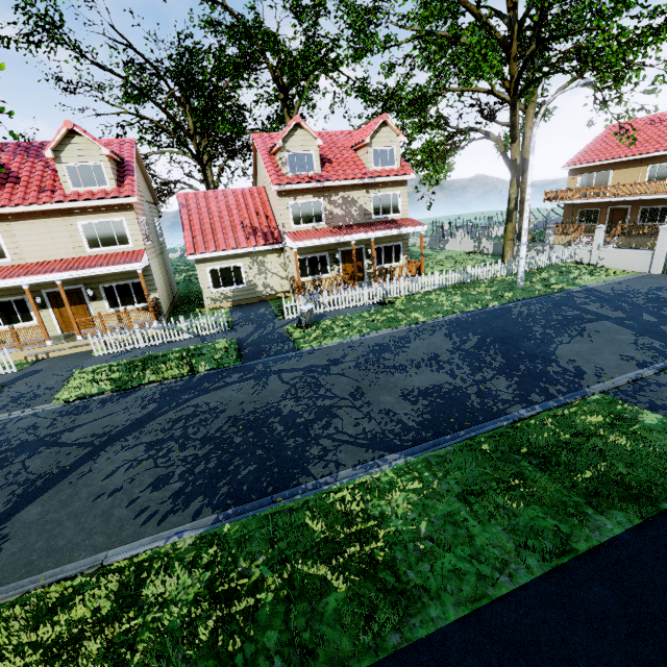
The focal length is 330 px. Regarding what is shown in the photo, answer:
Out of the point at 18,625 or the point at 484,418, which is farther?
the point at 484,418

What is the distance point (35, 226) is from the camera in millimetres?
15133

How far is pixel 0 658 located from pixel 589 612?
7396mm

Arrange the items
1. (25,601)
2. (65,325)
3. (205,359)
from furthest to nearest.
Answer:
(65,325)
(205,359)
(25,601)

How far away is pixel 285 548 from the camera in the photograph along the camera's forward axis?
5250 millimetres

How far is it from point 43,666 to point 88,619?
1.76ft

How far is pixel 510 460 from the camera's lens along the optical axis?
656 centimetres

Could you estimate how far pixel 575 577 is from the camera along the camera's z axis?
173 inches

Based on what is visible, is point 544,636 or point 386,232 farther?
point 386,232

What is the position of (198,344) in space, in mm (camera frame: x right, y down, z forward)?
(-5792, 470, 14312)

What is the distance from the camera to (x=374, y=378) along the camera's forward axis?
10.3 m

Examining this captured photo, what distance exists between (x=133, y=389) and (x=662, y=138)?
38.8m

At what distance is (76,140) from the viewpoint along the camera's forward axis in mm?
14719

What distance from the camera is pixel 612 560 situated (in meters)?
4.55

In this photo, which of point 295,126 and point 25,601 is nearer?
point 25,601

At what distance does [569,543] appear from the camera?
191 inches

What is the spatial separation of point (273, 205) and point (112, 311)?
413 inches

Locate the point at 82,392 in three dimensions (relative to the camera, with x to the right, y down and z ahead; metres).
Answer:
(-8.34, 1.96, 11.09)

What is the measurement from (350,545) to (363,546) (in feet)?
0.63

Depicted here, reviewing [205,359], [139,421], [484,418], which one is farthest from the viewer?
[205,359]

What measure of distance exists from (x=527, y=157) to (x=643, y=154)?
932 centimetres

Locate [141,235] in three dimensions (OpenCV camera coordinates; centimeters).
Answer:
(-955, -489, 1656)

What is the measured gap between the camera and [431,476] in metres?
6.39
